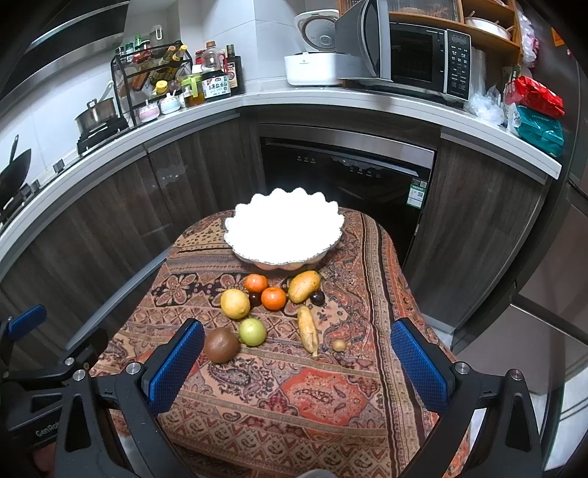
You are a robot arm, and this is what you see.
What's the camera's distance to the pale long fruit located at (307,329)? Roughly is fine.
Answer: 37 cm
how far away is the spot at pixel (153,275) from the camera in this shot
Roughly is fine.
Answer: 64 cm
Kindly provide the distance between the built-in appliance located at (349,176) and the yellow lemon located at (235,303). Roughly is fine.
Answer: 50 cm
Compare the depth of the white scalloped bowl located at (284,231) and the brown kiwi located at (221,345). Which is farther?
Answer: the white scalloped bowl
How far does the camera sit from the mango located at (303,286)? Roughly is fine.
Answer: 43 cm
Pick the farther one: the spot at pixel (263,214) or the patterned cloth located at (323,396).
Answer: the spot at pixel (263,214)
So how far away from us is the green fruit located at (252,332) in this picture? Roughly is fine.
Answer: 36 cm
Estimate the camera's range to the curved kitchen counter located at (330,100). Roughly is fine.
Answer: 49 cm
